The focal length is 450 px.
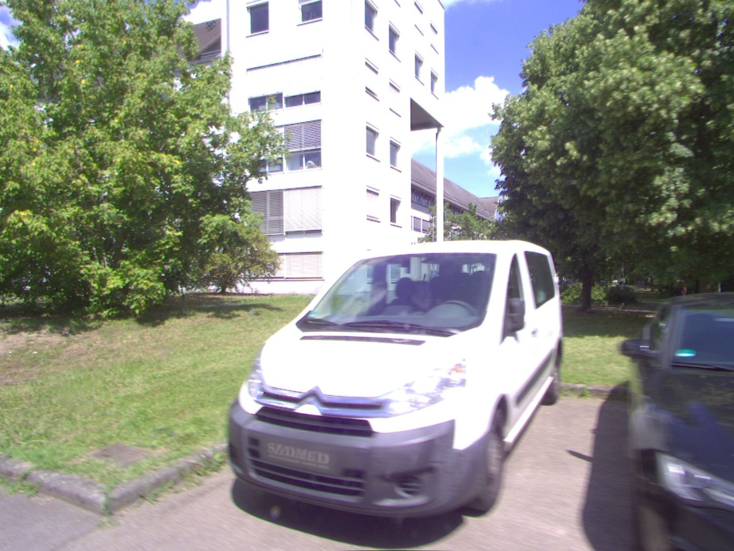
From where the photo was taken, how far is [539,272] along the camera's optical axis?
496cm

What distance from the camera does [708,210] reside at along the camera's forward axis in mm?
9012

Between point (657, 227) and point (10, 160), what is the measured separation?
12.6m

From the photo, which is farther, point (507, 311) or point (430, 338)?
point (507, 311)

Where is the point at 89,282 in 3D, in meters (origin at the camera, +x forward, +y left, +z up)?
(10.60, 6.27, -0.15)

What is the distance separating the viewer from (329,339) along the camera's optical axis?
10.7 ft

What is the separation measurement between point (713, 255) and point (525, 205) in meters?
12.4

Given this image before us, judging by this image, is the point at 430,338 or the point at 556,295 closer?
the point at 430,338

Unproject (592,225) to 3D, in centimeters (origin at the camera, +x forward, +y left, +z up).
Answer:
(1384, -713, 151)

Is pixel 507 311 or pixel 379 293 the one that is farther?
pixel 379 293

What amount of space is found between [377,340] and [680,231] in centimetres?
932

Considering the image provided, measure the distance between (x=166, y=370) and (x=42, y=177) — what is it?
3532 millimetres

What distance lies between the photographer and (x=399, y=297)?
16.0 ft

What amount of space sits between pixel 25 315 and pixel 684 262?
1465 cm

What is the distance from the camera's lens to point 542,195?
1714 centimetres

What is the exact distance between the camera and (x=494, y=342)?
9.72ft

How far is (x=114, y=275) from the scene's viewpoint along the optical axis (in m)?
9.65

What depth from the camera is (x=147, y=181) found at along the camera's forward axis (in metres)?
9.75

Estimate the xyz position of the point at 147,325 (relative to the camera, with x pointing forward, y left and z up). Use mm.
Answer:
(9298, 4385, -972)

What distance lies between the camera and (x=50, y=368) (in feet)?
22.5

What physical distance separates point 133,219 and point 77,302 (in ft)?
7.93

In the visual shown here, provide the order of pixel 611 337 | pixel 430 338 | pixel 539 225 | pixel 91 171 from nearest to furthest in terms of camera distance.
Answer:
pixel 430 338, pixel 91 171, pixel 611 337, pixel 539 225

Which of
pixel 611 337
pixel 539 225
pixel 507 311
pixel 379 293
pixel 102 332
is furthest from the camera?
pixel 539 225
